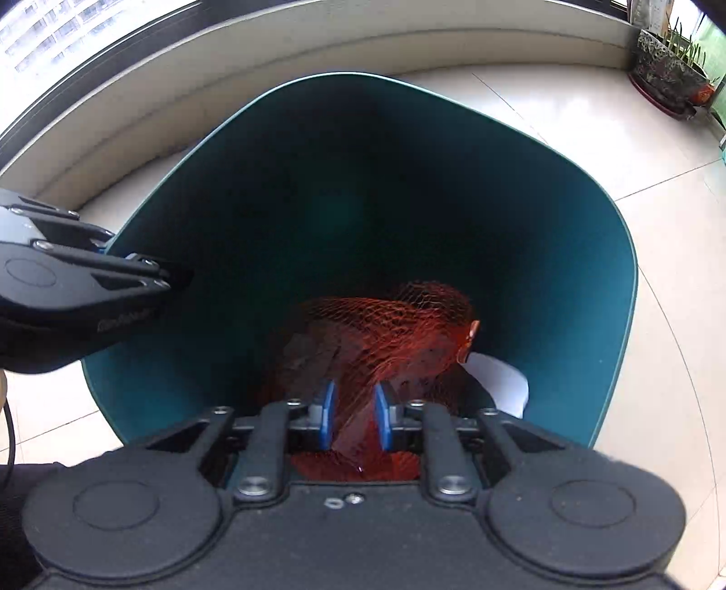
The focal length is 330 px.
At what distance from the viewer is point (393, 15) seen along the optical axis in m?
0.49

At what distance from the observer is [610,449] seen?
32.4 cm

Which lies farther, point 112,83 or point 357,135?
point 112,83

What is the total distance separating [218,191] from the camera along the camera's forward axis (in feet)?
0.53

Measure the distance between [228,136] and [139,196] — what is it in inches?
21.22

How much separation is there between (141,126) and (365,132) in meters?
0.58

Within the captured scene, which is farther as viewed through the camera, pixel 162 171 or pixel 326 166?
pixel 162 171

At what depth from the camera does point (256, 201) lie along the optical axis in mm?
209

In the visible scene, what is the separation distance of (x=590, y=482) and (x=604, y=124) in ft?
2.87

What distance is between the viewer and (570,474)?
0.175ft

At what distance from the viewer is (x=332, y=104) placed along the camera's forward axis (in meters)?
0.18

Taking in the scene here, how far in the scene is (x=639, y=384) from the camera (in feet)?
1.15

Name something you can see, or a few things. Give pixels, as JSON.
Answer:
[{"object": "potted plant", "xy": [667, 68]}, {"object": "orange mesh net", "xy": [389, 327]}]

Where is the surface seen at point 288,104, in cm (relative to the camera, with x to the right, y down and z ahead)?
(-3.6, -10.9, 15.9)

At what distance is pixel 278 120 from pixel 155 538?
0.19 m

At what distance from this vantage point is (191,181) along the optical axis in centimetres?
14.4

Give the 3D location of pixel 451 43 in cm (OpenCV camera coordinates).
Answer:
(22.1, -59.5, 57.6)

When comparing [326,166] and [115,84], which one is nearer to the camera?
[326,166]
